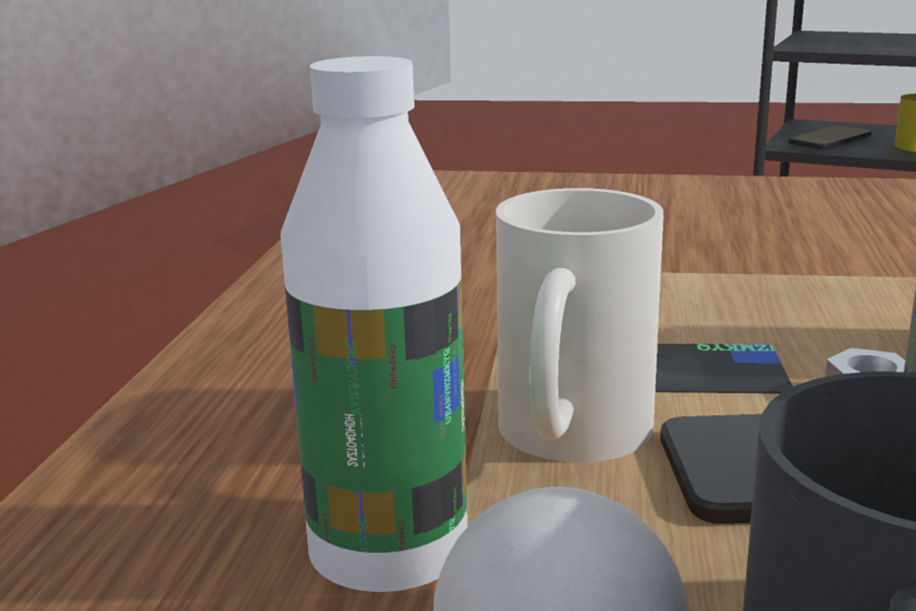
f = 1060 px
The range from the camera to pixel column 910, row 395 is 11 inches.
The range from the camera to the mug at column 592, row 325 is 16 inches.
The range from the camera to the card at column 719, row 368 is 20 inches.
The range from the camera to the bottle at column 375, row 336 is 12 inches.
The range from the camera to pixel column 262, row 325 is 22 inches.
